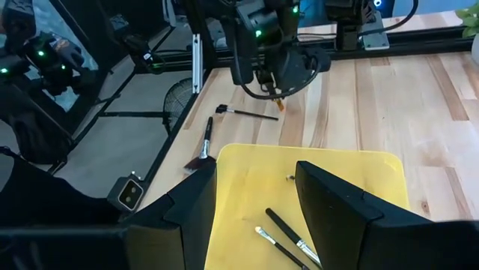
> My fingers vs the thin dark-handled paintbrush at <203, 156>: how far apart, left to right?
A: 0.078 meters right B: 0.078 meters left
B
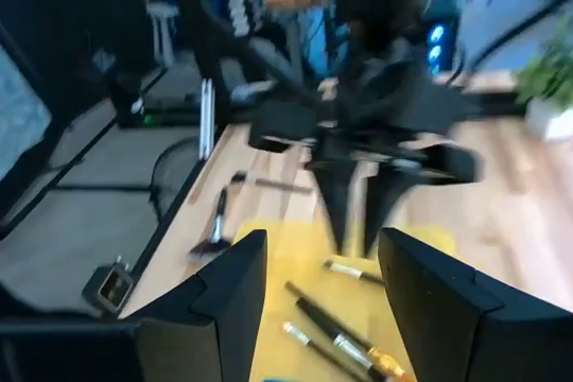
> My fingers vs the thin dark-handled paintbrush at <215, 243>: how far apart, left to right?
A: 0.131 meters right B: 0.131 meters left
B
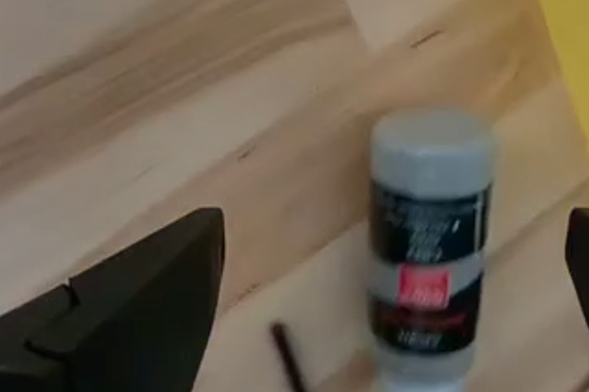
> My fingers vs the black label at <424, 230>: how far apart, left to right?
0.010 meters right
